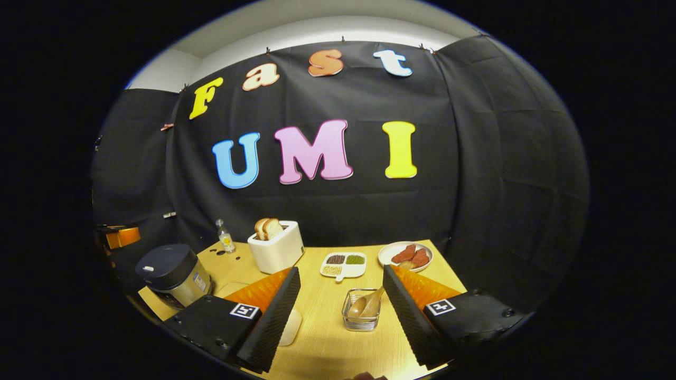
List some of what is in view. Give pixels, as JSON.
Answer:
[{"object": "rice cooker", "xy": [171, 274]}, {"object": "chopstick holder", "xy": [361, 325]}]

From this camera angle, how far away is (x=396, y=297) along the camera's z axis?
0.10 meters

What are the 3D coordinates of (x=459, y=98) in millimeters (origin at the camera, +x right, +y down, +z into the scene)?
(723, -656, 652)

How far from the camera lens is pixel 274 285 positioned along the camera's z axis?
0.10 meters

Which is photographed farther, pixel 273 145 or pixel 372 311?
pixel 273 145

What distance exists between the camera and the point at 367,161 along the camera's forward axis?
78.4 cm

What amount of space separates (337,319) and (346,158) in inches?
28.47

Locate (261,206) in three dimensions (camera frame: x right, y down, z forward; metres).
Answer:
(-0.407, 0.071, 0.813)

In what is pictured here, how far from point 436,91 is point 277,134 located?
981mm

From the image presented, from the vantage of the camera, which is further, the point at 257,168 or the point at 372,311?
the point at 257,168

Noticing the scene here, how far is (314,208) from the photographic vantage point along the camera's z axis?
81.8cm

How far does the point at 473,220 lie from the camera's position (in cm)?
69.3

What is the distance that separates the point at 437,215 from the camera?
835mm

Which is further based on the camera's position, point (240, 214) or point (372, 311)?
point (240, 214)

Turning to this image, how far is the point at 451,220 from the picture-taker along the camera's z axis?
84.3 cm

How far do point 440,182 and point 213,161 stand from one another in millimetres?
1302

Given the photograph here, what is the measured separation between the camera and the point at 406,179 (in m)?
0.80

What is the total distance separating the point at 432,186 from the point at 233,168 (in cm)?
107.4
